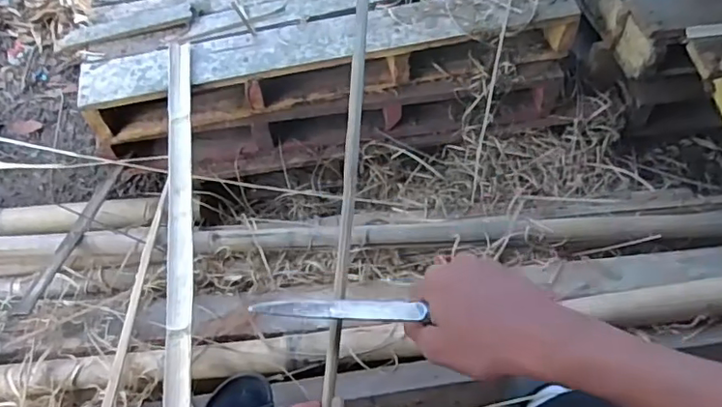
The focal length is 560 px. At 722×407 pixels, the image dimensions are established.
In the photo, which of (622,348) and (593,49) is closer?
(622,348)

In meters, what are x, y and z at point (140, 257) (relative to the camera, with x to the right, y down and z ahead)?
(-0.396, 0.097, 0.975)

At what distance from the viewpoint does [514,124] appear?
125.9cm

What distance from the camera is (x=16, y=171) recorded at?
54.66 inches

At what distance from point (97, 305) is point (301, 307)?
0.70m

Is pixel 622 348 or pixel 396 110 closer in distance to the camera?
pixel 622 348

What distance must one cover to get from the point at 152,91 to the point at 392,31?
47.7 centimetres

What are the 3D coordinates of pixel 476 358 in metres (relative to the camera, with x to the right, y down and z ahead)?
(0.075, 0.102, 0.373)

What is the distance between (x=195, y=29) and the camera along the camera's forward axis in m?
1.14

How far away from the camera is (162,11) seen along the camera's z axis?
1145mm

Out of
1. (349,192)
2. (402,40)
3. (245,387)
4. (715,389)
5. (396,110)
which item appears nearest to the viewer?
(715,389)

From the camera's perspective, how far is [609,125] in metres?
1.25

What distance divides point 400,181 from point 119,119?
1.998ft

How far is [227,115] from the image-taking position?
1.13m

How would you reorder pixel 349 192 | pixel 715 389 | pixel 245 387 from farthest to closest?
pixel 245 387 > pixel 349 192 > pixel 715 389

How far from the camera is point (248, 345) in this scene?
2.797 ft

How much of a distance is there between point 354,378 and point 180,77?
64.3cm

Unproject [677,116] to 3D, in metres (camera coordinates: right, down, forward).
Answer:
(0.727, -0.201, 1.352)

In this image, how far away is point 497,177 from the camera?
1197 millimetres

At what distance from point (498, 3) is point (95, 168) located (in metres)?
1.01

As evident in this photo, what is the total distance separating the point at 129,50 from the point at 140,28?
0.05m

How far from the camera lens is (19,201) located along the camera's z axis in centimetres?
129.5
